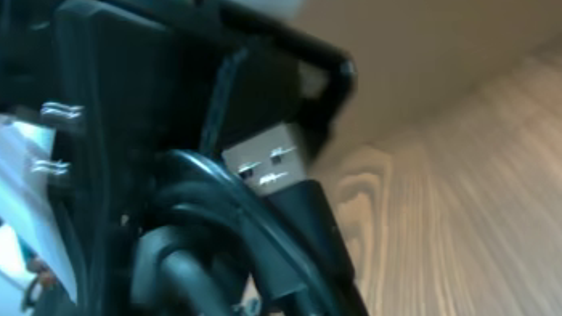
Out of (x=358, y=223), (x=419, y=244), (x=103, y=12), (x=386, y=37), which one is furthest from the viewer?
(x=386, y=37)

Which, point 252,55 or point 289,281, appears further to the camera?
point 252,55

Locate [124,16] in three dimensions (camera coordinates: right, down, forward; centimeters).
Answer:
(-3.4, -3.1, 12.3)

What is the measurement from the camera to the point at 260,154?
0.128m

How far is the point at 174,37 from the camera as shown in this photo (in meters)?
0.127

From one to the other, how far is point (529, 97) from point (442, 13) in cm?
22.8

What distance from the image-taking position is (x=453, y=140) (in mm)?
733

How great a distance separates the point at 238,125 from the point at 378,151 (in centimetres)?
77.8

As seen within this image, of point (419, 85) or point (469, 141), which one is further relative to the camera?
point (419, 85)

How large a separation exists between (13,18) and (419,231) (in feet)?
1.641

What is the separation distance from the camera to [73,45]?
0.400 feet

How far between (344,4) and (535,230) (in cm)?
55.5

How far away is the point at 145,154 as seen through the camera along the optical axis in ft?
0.412

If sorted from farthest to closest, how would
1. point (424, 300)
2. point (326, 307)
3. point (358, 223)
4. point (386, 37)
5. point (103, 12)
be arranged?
point (386, 37), point (358, 223), point (424, 300), point (103, 12), point (326, 307)

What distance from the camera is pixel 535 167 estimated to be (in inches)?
21.09

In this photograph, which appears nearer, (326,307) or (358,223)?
(326,307)

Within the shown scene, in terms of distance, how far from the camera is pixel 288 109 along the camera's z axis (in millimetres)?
138

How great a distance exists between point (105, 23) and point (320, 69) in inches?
2.59

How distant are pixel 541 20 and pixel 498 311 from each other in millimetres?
622

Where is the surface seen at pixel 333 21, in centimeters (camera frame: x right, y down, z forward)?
(9.0, -22.7, 89.3)

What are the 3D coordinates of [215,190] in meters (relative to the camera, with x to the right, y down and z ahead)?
(-0.013, 0.007, 0.108)

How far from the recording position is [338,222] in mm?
729

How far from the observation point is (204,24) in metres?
0.132
